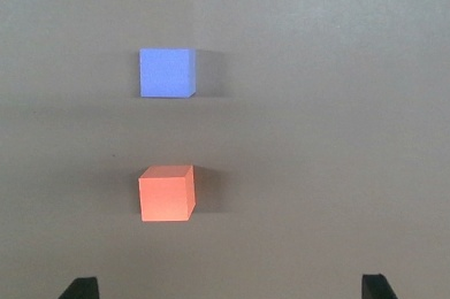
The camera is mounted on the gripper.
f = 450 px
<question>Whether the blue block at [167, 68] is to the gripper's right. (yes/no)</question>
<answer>no</answer>
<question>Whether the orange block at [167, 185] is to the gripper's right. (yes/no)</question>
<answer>no</answer>
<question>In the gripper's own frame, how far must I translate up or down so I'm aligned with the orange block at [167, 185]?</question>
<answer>7.2 centimeters down</answer>
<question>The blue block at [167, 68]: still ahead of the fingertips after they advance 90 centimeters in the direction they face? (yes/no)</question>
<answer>no</answer>
